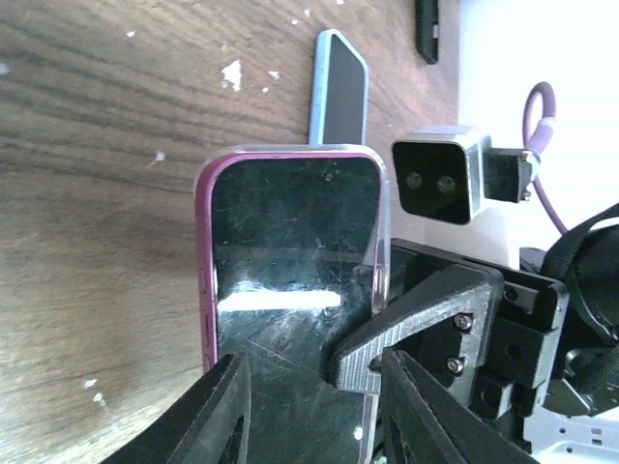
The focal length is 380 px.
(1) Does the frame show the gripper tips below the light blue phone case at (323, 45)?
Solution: Yes
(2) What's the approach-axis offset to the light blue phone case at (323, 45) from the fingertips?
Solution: Roughly 267 mm
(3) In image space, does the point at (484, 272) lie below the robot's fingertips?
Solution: No
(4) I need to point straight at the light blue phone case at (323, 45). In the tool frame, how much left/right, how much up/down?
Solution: 7 mm right, then 82 mm up
